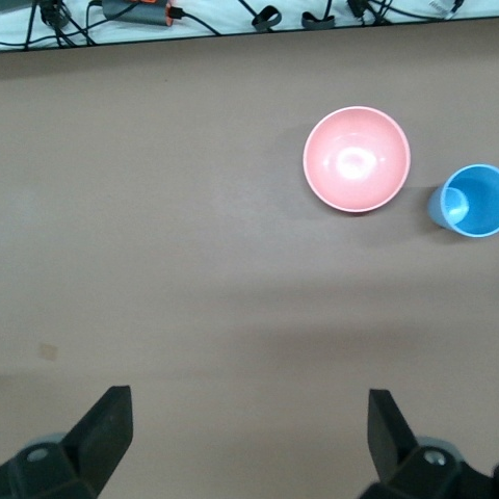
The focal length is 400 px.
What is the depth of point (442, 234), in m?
0.572
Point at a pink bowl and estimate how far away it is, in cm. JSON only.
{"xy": [357, 150], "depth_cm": 56.5}
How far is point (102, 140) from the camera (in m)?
0.604
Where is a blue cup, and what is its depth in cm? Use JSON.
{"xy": [475, 203], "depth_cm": 54.5}
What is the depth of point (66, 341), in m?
0.618
